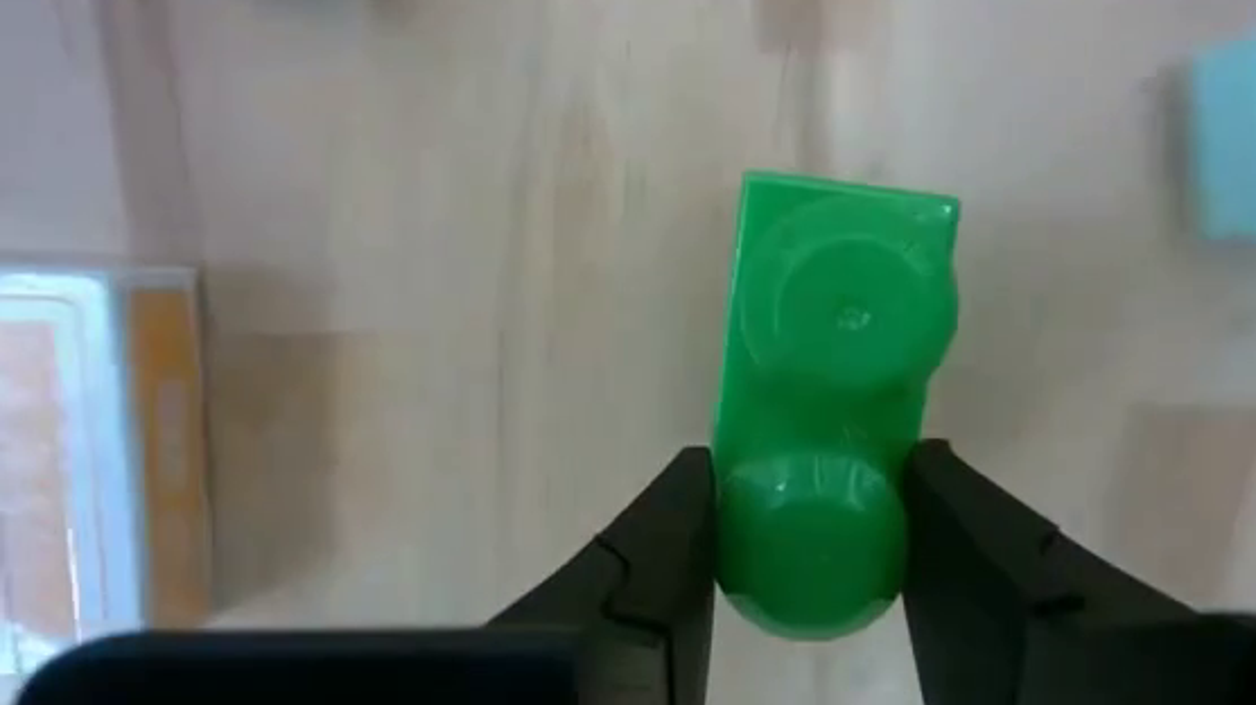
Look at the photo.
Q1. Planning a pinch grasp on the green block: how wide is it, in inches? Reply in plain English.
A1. Somewhere near 1.1 inches.

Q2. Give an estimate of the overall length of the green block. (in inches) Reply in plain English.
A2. I'd say 2.3 inches.

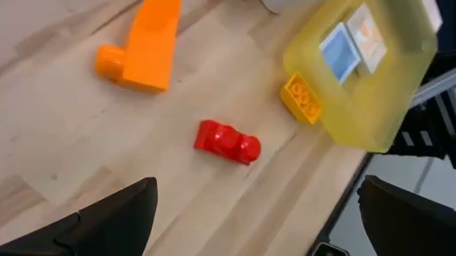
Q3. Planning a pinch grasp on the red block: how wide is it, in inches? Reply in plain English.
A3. Somewhere near 1.3 inches.

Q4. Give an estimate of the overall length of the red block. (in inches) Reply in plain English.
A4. I'd say 2.6 inches.

